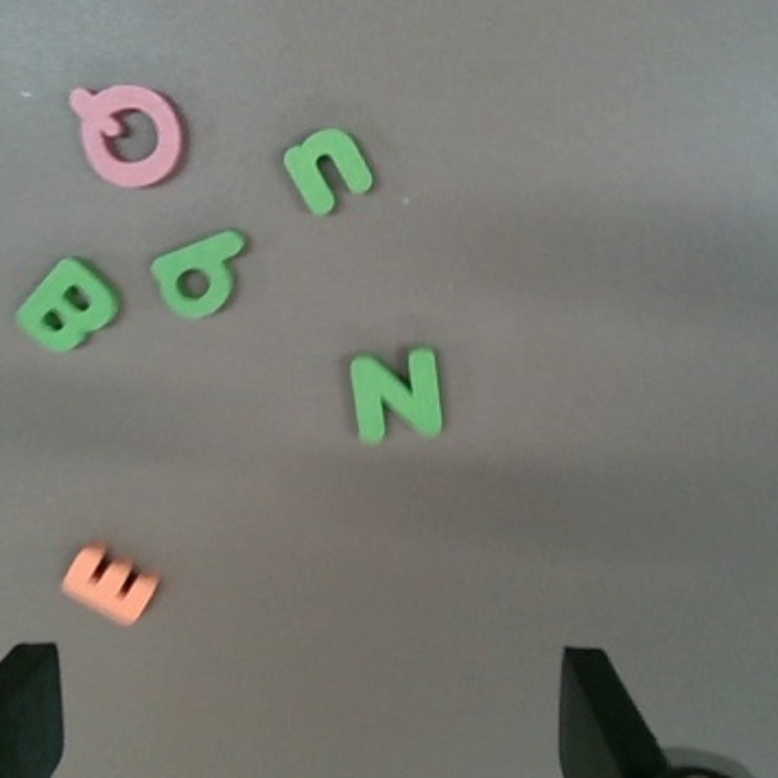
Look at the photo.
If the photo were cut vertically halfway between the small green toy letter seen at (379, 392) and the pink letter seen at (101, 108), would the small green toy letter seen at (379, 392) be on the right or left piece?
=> right
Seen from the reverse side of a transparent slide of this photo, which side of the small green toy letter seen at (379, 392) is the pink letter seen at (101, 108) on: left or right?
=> right
